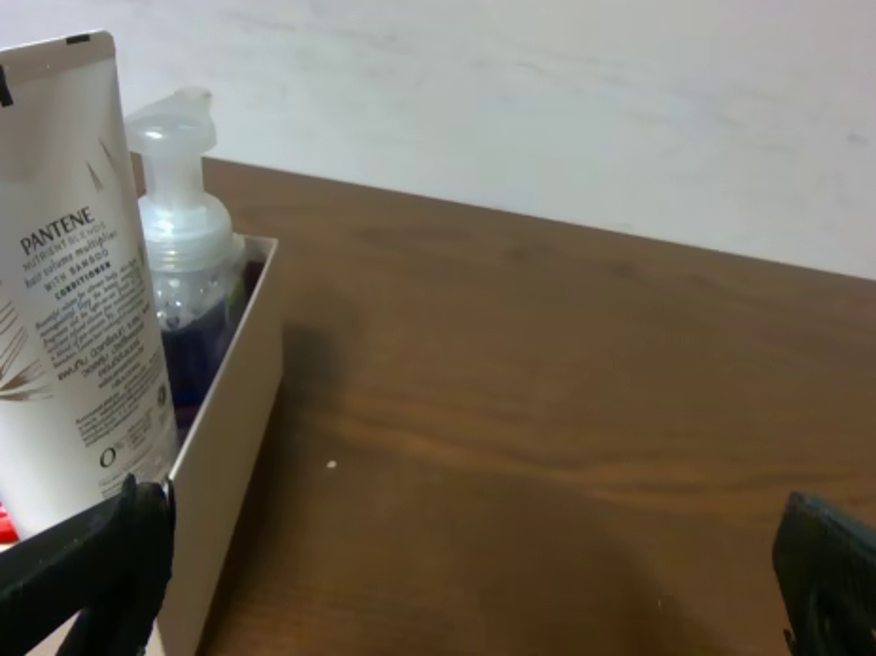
Query: Estimate the sideways and vertical offset of the Pantene tube at [8, 246] from the gripper's line of sight. (Unit: cm) Roughly is fine. Positive means right and up.
Result: -11, +3
Query: How far away along the pointing direction is the Pantene tube at [8, 246] from the gripper fingertips in cm? Roughly is fine.
Result: 6
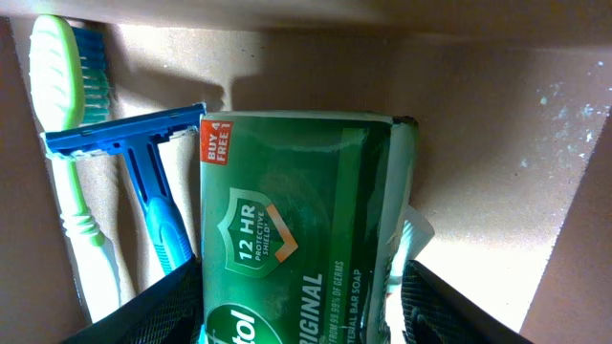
Query: Estimate the sideways and vertical offset of the green Dettol soap pack at [307, 171] from the gripper's line of sight. (Unit: cm) Roughly is fine. Positive means right and up.
Result: +0, +4
Query: How far away along the pointing direction is the blue razor at [130, 137] from the gripper fingertips in cm? Roughly is fine.
Result: 1
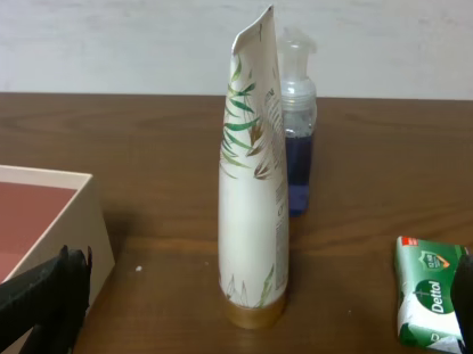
Query: How far away along the pointing direction is the green soap pack at [425, 261] from the gripper fingertips in cm? Roughly is fine.
Result: 15
